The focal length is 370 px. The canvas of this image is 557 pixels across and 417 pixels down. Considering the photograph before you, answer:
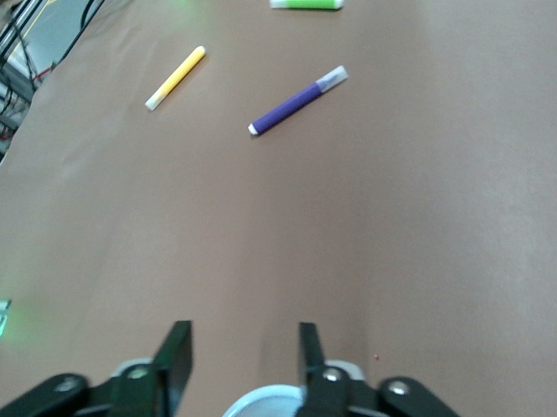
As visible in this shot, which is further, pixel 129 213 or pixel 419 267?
pixel 129 213

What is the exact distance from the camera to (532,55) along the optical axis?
350 millimetres

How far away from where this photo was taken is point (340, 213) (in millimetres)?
354

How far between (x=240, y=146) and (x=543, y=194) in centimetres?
31.1

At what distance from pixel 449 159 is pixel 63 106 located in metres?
0.75

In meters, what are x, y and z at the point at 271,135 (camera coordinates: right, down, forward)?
(-0.008, -0.087, 0.445)

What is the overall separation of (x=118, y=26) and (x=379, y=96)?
0.71 meters

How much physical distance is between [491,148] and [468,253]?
10.0 cm

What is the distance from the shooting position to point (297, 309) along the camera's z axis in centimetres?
32.5

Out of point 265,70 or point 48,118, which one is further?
point 48,118

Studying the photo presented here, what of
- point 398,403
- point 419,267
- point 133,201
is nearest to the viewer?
point 398,403

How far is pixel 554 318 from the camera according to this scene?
9.72 inches

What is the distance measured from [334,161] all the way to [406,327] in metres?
0.18

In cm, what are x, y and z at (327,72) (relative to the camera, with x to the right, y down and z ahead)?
(6.0, -16.8, 45.9)

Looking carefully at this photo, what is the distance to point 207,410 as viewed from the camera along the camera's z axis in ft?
1.03

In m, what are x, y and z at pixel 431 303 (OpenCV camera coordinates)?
(0.116, 0.072, 0.283)

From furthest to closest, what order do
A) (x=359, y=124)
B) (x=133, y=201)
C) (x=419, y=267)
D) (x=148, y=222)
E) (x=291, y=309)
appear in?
(x=133, y=201) → (x=148, y=222) → (x=359, y=124) → (x=291, y=309) → (x=419, y=267)

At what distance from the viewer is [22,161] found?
2.316 feet

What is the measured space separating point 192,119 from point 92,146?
21.0 cm

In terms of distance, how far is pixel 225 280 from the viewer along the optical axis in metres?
0.37

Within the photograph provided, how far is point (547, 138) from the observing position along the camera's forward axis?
30.6cm

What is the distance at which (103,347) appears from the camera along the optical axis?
0.40 meters

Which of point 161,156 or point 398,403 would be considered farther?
point 161,156
